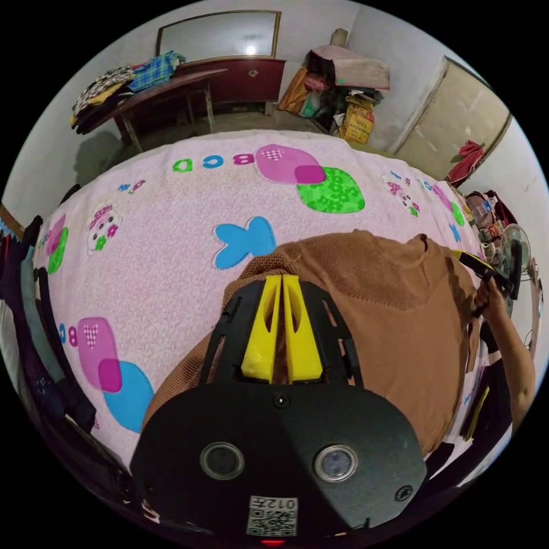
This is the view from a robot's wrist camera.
What's the z-distance of pixel x=163, y=166 from the camera in cm?

24.4 centimeters

Estimate the camera's range to pixel x=213, y=194. In cm, please.

24.0 centimeters

the camera and pixel x=172, y=167 less than 17 centimeters apart?

No

Pixel x=357, y=182 or pixel x=233, y=333, farther from camera?

Pixel x=357, y=182

Is pixel x=209, y=156 less than 12 centimeters from the camera?

No

Depth of pixel x=327, y=171 from the viewer in cm?

28.8 centimeters

how far is it pixel x=233, y=333 to pixel x=209, y=156
In cm, please.

35.9 centimeters

Pixel x=327, y=171 from pixel x=213, y=194, distance in cm?

23.4 centimeters

